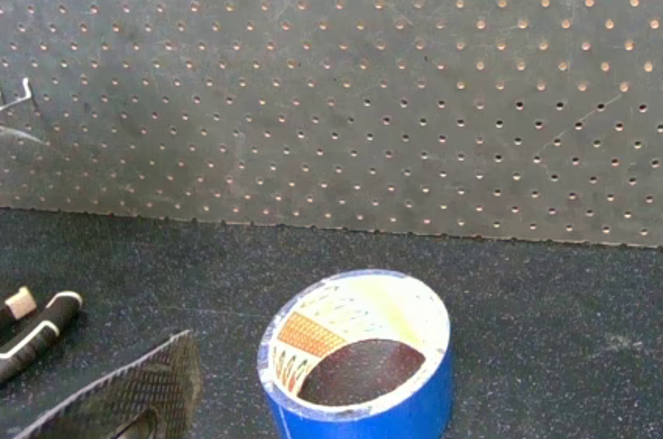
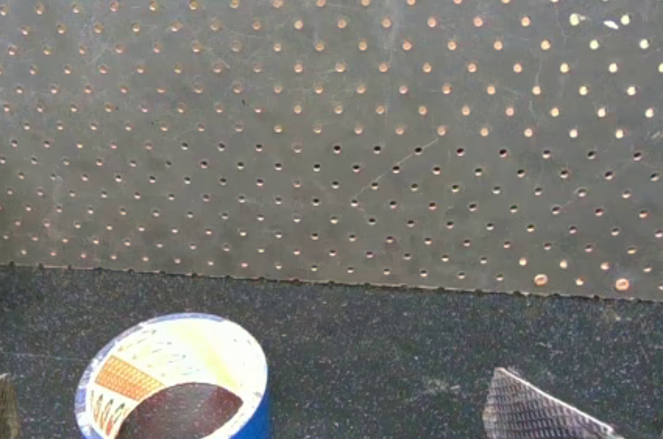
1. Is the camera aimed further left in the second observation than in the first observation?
no
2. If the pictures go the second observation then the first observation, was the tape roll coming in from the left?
yes
